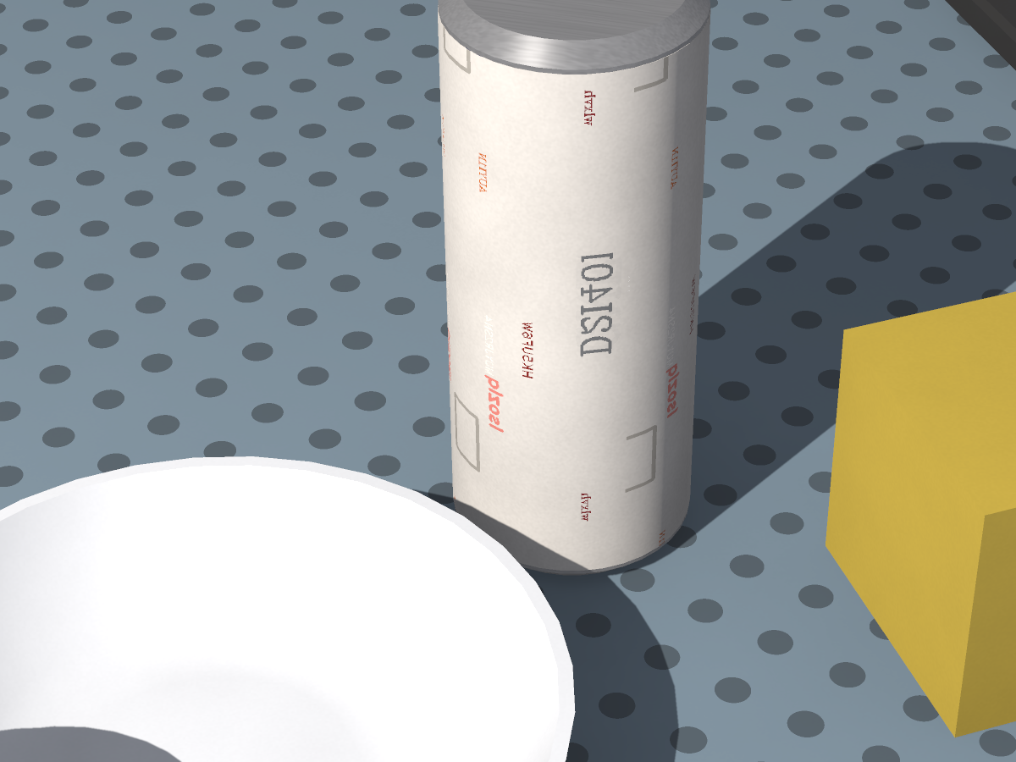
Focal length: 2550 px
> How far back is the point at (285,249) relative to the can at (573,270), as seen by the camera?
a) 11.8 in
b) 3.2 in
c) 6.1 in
c) 6.1 in
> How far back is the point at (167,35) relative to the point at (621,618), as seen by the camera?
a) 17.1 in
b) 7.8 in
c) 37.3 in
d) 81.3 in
b) 7.8 in
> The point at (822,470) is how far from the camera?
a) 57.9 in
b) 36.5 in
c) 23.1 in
c) 23.1 in
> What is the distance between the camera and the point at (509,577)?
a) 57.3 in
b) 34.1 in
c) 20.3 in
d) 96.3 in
c) 20.3 in
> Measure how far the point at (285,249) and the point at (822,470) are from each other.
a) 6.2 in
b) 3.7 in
a) 6.2 in
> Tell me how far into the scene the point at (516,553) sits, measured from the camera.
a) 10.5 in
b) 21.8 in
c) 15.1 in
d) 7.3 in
b) 21.8 in
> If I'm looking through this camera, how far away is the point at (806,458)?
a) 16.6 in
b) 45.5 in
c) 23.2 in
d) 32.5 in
c) 23.2 in
